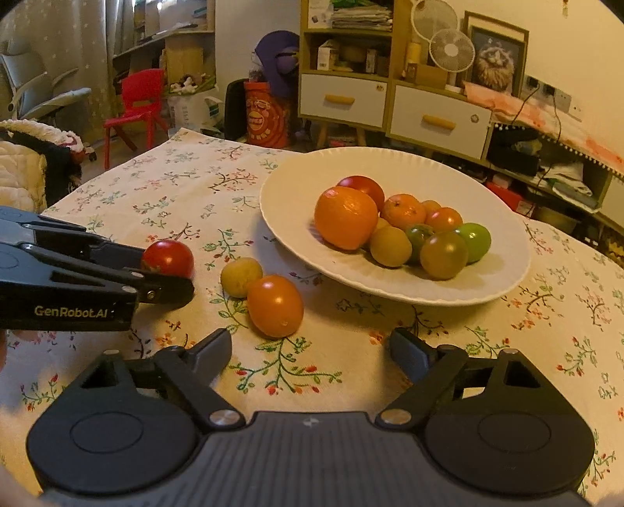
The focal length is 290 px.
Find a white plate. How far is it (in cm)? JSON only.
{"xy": [289, 194], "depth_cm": 21.4}
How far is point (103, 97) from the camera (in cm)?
144.6
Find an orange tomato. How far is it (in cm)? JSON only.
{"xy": [273, 300], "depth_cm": 14.5}
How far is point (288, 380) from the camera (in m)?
0.136
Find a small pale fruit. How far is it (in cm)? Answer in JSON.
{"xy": [241, 272], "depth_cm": 16.9}
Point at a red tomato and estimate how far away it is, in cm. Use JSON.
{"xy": [167, 256], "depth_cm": 16.1}
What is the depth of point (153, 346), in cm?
14.6
